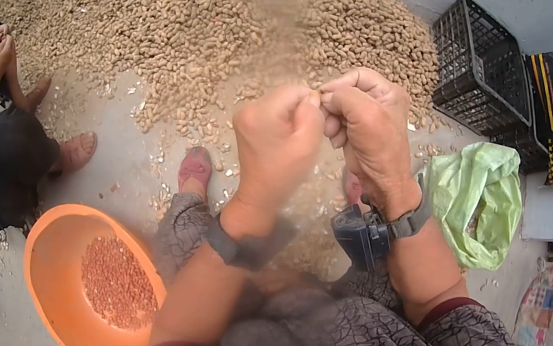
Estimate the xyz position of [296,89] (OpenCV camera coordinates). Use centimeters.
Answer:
(1.5, -6.8, 20.0)

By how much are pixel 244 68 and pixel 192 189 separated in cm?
39.9

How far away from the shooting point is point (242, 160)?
0.201 meters

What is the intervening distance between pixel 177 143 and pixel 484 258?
960mm

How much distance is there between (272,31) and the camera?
0.714 m

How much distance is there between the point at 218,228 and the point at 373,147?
0.144 metres

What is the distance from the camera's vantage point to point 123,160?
0.678 meters

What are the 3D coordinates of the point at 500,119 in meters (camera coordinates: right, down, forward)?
(0.806, -0.200, 0.651)

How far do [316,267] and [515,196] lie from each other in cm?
68.5

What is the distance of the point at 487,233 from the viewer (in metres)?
0.624

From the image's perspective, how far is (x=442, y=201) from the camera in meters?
0.575

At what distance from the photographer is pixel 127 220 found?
0.672 m

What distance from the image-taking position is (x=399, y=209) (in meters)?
0.207

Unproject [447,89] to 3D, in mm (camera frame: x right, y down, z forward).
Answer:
(572, -286, 696)

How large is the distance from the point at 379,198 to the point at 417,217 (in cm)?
4.6

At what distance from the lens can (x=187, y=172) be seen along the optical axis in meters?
0.638

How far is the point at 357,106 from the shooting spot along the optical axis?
0.586 feet
